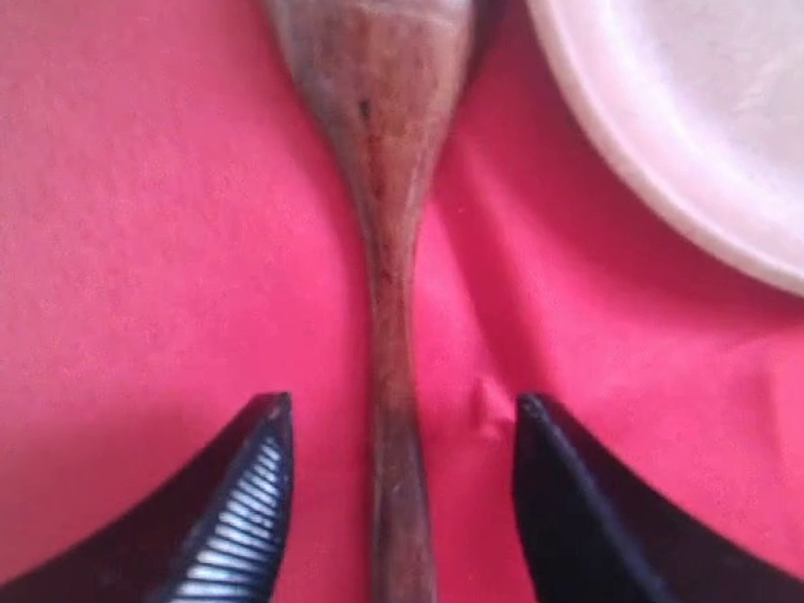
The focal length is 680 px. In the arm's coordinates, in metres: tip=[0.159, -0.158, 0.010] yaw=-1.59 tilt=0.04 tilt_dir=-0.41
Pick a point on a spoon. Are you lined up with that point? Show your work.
Spoon: at (382, 167)
Spot straight below the gripper: (408, 407)
Gap right in the image ≈ -0.004 m
Gap up in the image ≈ 0.047 m
Image right, in the arm's axes = (cos(yaw), sin(yaw)) = (cos(-1.59), sin(-1.59)) = (-0.019, -1.000)
Image up, in the arm's axes = (-sin(yaw), cos(yaw)) = (1.000, -0.019)
Move = gap right · image right + gap up · image up = -0.004 · (-0.019, -1.000) + 0.047 · (1.000, -0.019) = (0.047, 0.003) m
Target = tip + move = (0.159, -0.158) + (0.047, 0.003) = (0.206, -0.155) m
Length of the move = √(0.047² + 0.003²) = 0.047 m
Lined up (within 0.02 m)? 0.047 ≥ 0.02, so no
